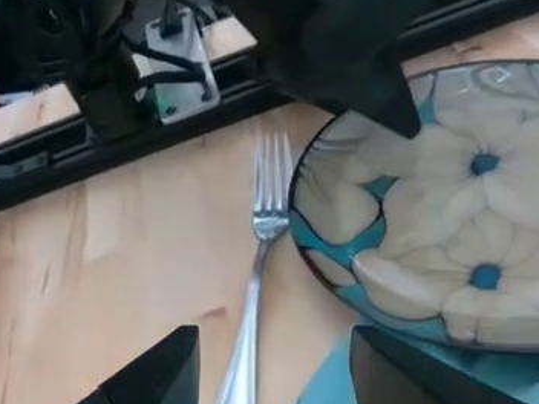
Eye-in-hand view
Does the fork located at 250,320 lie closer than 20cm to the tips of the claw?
yes
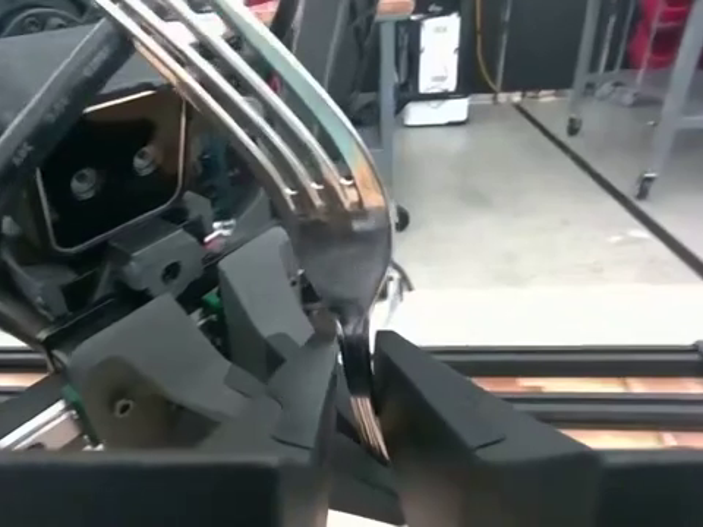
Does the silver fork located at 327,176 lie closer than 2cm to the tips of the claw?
no
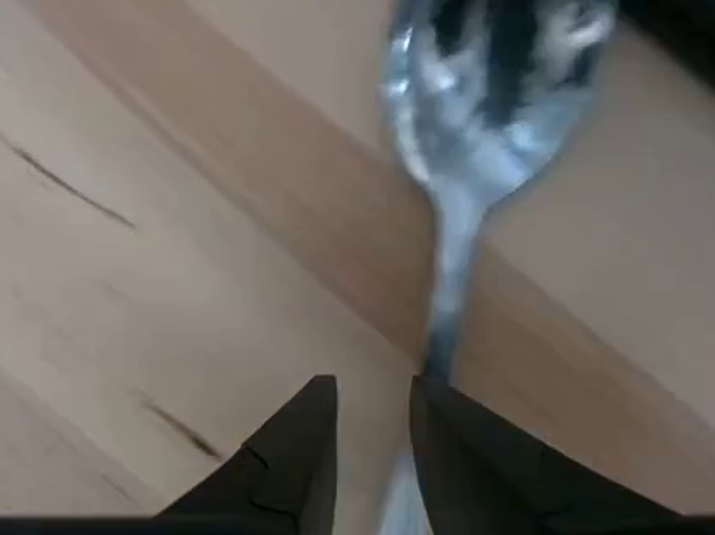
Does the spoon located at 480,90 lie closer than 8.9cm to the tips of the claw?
yes
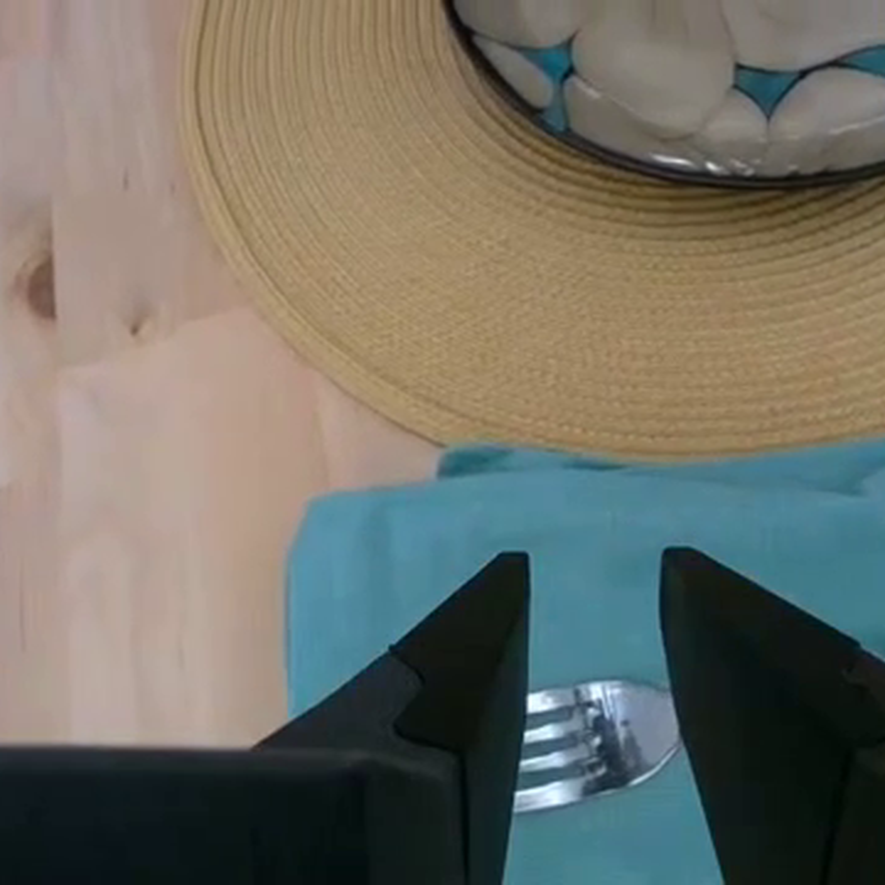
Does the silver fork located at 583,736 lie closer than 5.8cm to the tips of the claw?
no
